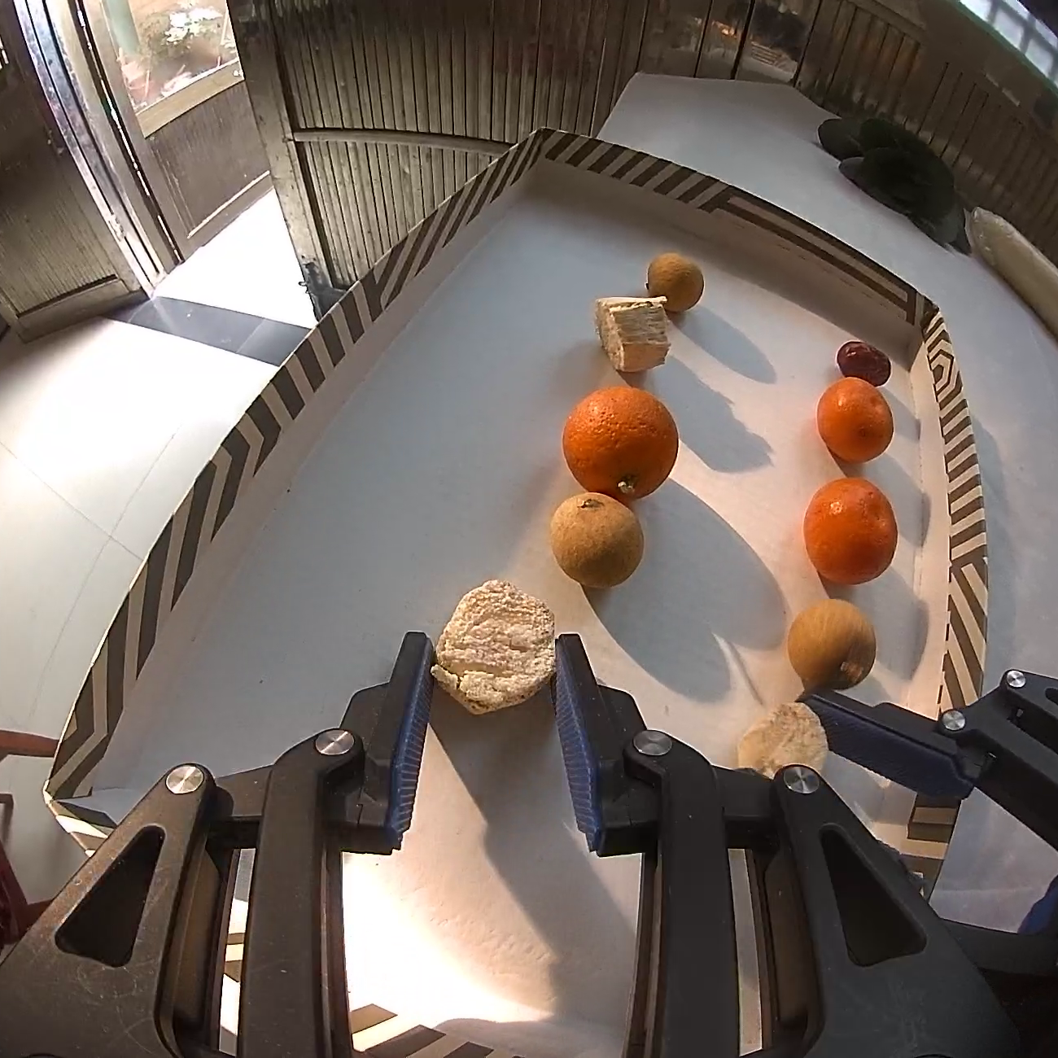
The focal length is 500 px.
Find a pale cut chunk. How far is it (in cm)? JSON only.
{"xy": [497, 640], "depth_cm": 11.5}
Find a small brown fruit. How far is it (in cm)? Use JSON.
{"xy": [597, 541], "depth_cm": 12.1}
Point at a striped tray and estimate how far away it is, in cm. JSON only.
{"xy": [330, 351], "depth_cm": 13.8}
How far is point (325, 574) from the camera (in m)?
0.137
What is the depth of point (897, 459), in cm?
15.7
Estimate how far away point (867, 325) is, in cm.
18.4
